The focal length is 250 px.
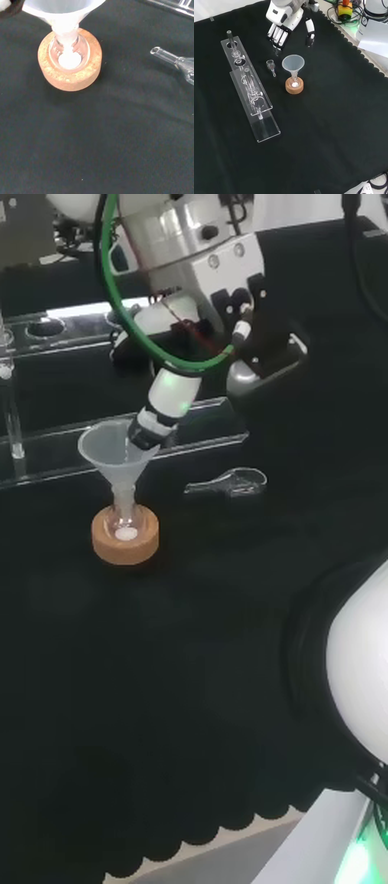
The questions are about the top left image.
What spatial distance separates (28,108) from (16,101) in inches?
0.70

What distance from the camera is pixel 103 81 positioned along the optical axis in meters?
0.322

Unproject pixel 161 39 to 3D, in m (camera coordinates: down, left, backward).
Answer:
(-0.080, -0.090, -0.349)

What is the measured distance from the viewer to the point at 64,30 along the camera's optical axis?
24.1 cm

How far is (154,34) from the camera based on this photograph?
35.1 centimetres

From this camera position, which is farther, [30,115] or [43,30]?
[43,30]

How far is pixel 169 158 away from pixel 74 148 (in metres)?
0.112

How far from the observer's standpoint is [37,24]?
34.6 centimetres

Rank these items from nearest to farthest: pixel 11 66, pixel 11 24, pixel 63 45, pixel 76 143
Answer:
1. pixel 63 45
2. pixel 76 143
3. pixel 11 66
4. pixel 11 24

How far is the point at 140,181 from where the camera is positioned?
0.283 m

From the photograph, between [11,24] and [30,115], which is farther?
[11,24]

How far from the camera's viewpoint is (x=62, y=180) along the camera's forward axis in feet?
0.914

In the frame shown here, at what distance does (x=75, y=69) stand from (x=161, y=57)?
120 millimetres

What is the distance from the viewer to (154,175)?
11.27 inches

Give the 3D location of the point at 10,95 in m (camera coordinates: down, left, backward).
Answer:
(-0.002, 0.108, -0.309)

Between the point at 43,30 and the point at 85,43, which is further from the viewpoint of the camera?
the point at 43,30

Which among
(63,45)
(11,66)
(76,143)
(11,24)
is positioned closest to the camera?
(63,45)

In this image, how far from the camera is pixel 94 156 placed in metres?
0.289

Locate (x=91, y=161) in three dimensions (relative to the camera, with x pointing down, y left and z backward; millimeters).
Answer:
(75, 7, -287)

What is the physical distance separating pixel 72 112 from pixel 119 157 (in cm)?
7.8

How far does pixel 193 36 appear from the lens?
353 millimetres

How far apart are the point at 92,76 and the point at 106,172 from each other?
11.4 cm

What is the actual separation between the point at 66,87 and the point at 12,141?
0.090 metres
